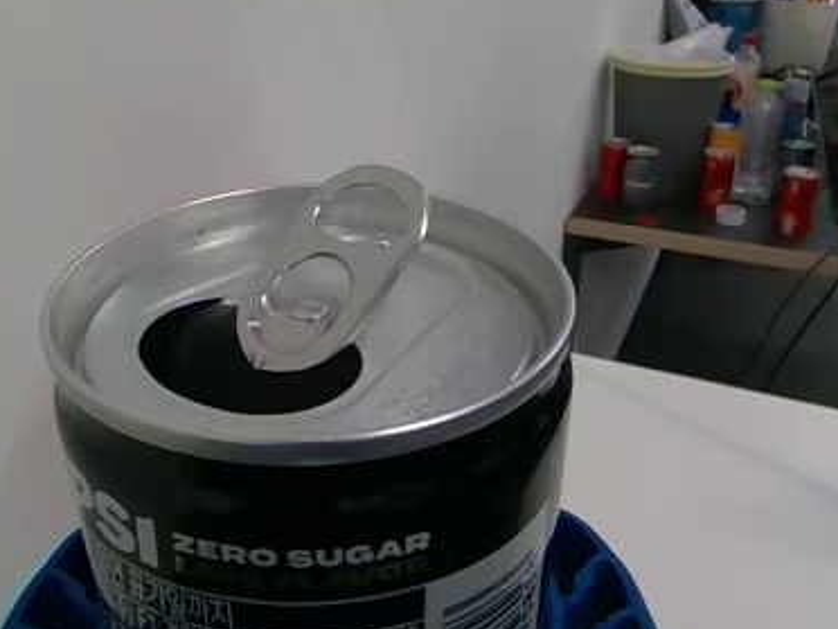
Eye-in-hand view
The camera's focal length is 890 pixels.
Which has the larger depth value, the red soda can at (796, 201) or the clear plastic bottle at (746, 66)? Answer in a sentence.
When the red soda can at (796, 201) and the clear plastic bottle at (746, 66) are compared by camera distance, the farther is the clear plastic bottle.

